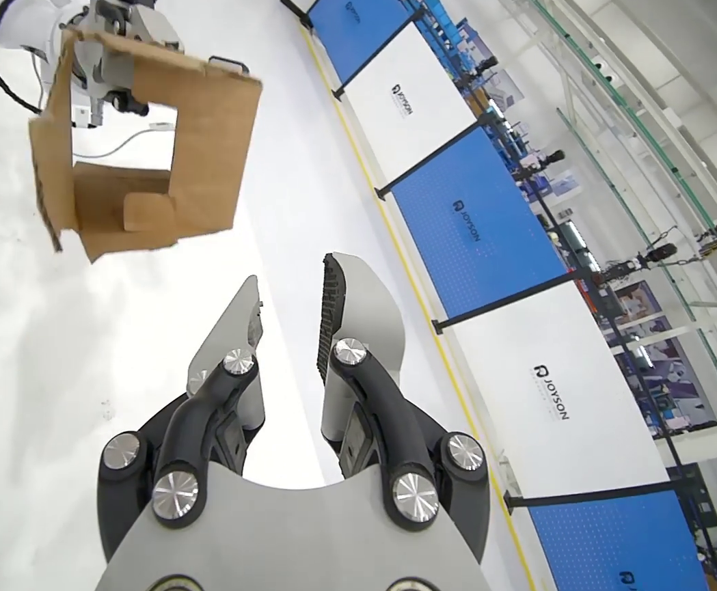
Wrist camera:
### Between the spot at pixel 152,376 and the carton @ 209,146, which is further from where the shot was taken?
the spot at pixel 152,376

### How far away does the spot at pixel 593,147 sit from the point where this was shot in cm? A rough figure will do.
424cm

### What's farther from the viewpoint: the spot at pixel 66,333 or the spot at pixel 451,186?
the spot at pixel 451,186

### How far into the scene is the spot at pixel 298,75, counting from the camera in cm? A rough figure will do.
279cm

